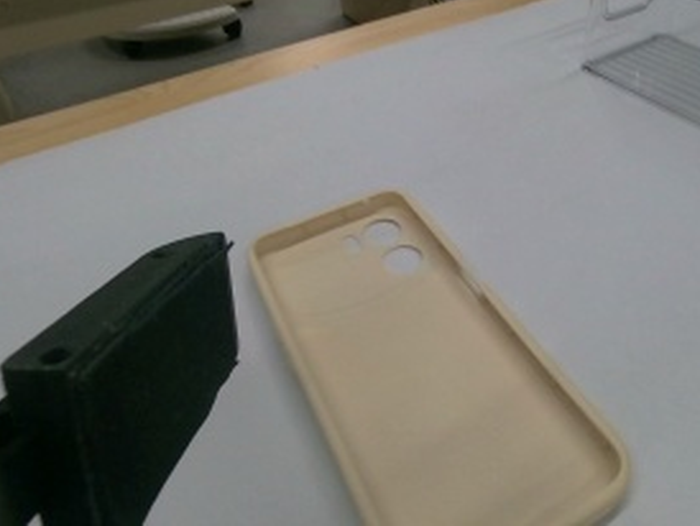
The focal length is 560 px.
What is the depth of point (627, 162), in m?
0.31
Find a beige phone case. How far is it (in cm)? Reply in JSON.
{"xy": [473, 443], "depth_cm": 18.6}
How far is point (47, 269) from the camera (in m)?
0.25
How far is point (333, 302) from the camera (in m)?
0.23
